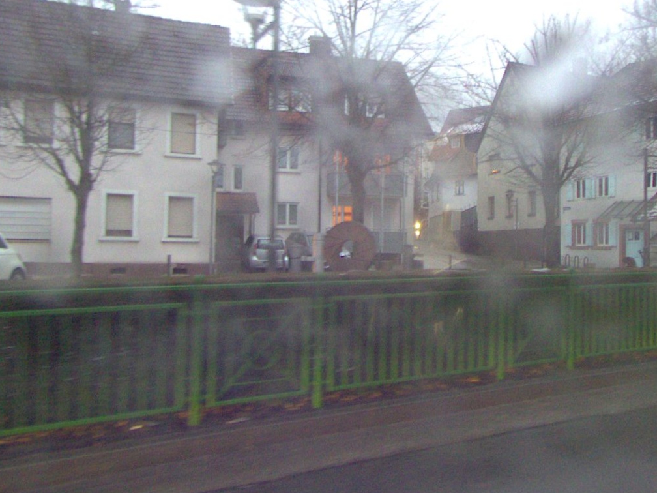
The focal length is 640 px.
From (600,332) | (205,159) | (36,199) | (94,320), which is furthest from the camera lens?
(205,159)

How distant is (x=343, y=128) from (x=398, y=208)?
661 inches

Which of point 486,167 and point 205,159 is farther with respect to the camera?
point 486,167

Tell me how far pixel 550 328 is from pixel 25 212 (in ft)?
63.4

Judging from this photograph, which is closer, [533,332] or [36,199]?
[533,332]

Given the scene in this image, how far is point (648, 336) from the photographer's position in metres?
7.47

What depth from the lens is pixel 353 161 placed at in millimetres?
17436

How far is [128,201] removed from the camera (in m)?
22.7

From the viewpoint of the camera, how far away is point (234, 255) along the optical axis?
30353 millimetres

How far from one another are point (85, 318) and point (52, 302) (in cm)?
23

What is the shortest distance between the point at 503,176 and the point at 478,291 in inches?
1465

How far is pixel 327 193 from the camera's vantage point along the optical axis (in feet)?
106

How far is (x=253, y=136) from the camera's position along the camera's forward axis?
103ft

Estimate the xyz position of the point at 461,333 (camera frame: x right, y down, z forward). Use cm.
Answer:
(125, 78, 599)

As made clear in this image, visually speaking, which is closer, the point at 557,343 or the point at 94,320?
the point at 94,320

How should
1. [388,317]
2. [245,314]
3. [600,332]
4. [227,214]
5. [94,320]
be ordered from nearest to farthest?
[94,320], [245,314], [388,317], [600,332], [227,214]

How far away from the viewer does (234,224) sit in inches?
1239

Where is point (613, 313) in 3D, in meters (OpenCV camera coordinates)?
(3.19, 0.72, 7.14)

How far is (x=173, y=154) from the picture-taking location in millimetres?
23086

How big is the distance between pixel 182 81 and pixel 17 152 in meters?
6.01

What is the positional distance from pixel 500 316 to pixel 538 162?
13.7 m

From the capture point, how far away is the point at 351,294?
209 inches

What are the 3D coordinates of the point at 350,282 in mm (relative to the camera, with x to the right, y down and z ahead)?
(188, 286, 5375)
